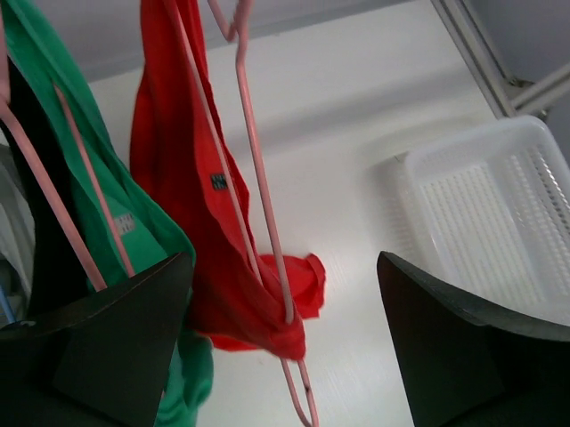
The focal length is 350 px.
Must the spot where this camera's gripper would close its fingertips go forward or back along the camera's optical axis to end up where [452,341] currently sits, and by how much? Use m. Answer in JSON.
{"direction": "back", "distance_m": 0.066}

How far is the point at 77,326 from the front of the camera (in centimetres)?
7.3

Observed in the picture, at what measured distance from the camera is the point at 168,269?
12.4 centimetres

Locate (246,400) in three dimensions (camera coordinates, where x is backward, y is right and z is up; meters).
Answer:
(-0.491, -0.058, -0.257)

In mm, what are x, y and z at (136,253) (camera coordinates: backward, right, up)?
(-295, -127, -30)

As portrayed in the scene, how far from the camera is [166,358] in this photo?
122mm

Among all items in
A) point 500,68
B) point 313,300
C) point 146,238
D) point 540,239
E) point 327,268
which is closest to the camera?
point 146,238

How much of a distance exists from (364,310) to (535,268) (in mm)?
320

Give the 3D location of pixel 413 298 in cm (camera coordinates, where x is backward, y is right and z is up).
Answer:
(-10.9, 4.0, -2.5)

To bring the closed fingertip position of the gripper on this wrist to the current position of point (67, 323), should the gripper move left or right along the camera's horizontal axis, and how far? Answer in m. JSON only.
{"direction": "left", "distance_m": 0.046}

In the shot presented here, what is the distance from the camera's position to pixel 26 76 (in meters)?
0.215

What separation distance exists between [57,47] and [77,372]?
0.793ft

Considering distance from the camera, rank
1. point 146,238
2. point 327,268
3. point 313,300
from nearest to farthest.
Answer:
point 146,238
point 313,300
point 327,268

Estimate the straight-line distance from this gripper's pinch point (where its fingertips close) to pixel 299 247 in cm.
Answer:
39.9

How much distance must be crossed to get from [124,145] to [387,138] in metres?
0.436

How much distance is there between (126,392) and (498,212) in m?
0.670

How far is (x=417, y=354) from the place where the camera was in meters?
0.107

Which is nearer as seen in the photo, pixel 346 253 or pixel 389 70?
pixel 346 253

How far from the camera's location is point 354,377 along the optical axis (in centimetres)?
52.2

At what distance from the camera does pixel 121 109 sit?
547mm

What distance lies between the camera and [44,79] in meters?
0.226

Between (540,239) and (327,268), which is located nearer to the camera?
(327,268)

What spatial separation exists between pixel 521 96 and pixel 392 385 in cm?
53.3

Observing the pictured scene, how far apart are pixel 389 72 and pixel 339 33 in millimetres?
117

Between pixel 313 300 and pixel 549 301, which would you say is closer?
pixel 313 300

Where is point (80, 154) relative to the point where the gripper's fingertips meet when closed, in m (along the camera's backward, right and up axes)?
(-0.089, -0.141, 0.062)

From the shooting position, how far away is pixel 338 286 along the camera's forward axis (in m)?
0.545
